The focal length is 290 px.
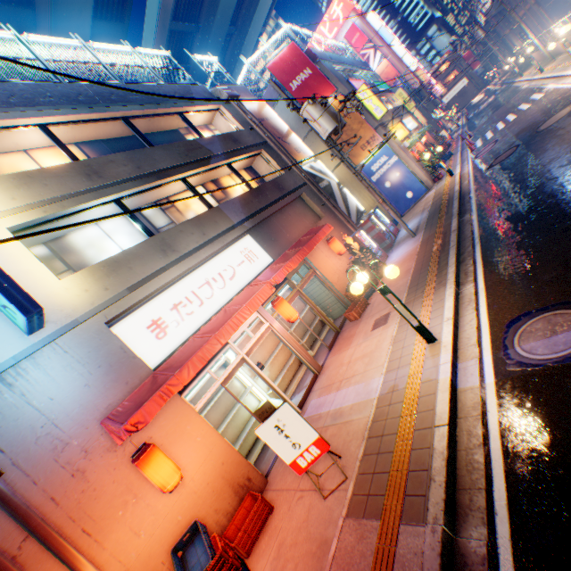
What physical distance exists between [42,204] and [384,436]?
9.34 m

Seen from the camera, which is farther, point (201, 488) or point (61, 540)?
point (201, 488)

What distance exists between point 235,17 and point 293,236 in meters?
29.8

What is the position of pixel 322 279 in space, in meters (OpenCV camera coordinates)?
(1.60, -0.25, 12.31)

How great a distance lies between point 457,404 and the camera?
4.75 metres

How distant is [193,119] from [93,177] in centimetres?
719

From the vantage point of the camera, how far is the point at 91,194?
796 cm

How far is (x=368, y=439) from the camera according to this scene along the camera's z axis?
5.41m

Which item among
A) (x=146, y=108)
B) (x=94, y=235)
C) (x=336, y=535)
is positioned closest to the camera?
(x=336, y=535)

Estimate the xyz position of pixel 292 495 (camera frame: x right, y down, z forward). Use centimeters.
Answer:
(14, 428, 581)

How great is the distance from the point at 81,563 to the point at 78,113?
1136 centimetres

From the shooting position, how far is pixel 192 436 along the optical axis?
6.44 m

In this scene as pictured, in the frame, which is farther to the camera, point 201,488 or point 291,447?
point 201,488

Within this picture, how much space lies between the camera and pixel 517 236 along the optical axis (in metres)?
7.38

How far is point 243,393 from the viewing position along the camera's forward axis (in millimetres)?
9477

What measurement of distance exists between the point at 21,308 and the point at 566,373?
28.3 feet

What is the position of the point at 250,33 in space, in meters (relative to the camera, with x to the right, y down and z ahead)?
(-3.67, -26.28, 29.77)

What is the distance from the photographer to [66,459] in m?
5.14

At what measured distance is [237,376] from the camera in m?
9.73

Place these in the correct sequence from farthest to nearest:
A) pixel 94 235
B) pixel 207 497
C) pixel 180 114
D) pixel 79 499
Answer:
pixel 180 114 → pixel 94 235 → pixel 207 497 → pixel 79 499

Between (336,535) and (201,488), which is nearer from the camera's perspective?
(336,535)

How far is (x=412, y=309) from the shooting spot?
815 centimetres

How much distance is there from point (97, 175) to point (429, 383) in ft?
33.2
